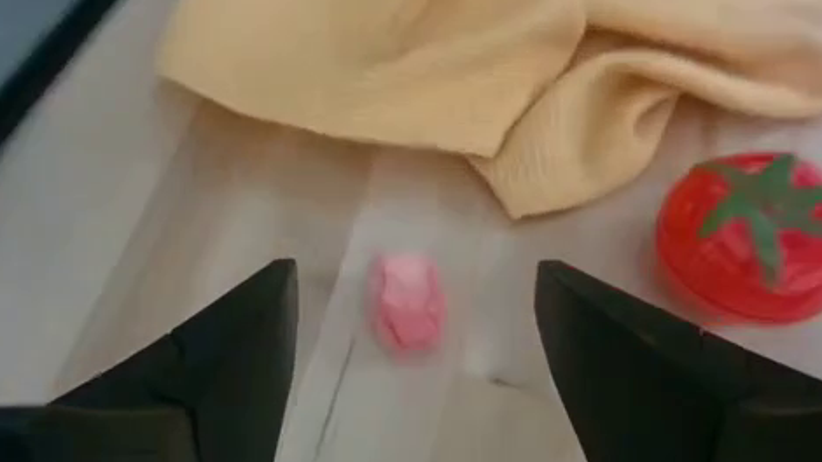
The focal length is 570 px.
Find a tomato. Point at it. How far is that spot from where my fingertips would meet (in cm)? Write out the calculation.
Where the fingertips would meet: pixel (433, 284), depth ≈ 10.9 cm
Tomato: pixel (759, 224), depth ≈ 16.4 cm
Ahead = object depth − fingertip depth = 16.4 − 10.9 = 5.5 cm
Right of the fingertips ≈ 10.0 cm
Down from the fingertips ≈ -0.7 cm
Total distance = √(ahead² + right² + down²) = √(5.5² + 10.0² + (-0.7)²) = 11.4 cm
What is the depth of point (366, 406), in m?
0.174
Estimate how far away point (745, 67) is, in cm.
23.6
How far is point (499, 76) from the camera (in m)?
0.216
